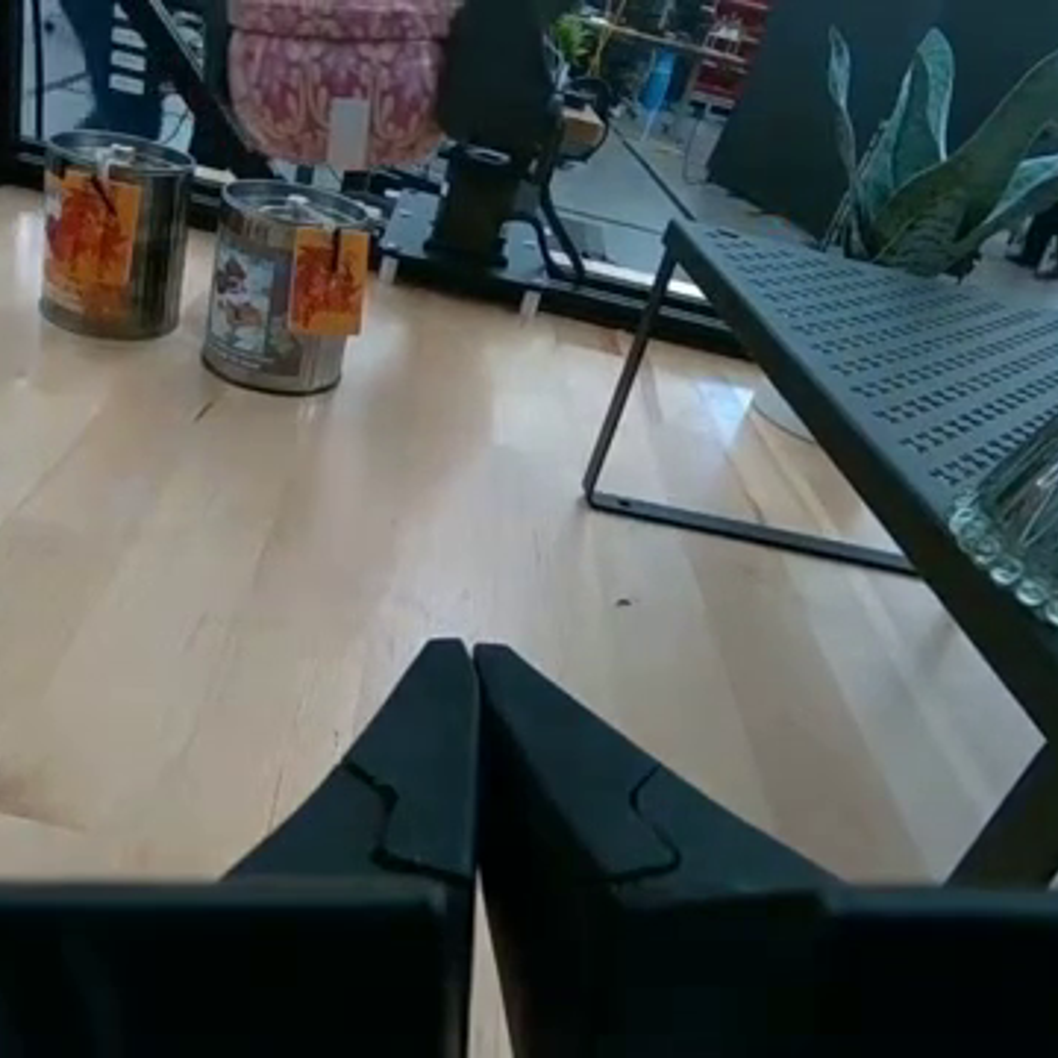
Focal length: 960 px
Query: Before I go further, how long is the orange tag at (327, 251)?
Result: 4.9 centimetres.
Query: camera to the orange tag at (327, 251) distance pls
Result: 45.8 centimetres.
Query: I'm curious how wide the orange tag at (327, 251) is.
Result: 3.5 centimetres.
